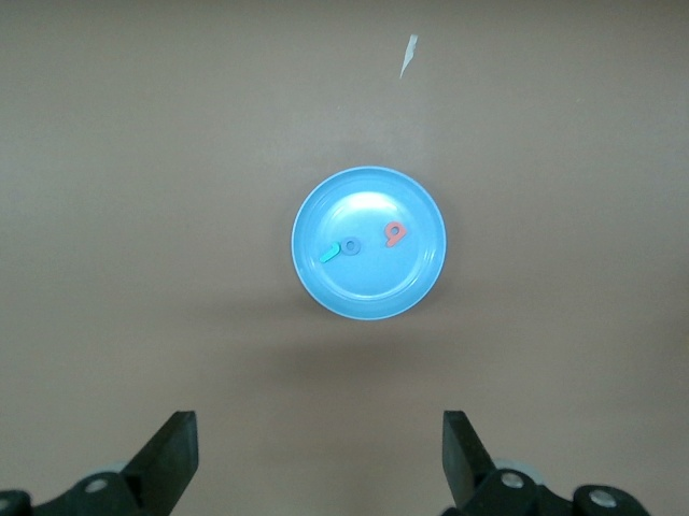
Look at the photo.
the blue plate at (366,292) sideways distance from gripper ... 3.4 cm right
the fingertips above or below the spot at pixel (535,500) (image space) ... above
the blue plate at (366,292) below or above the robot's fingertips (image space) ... above
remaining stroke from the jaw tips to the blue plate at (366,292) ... 39.2 cm
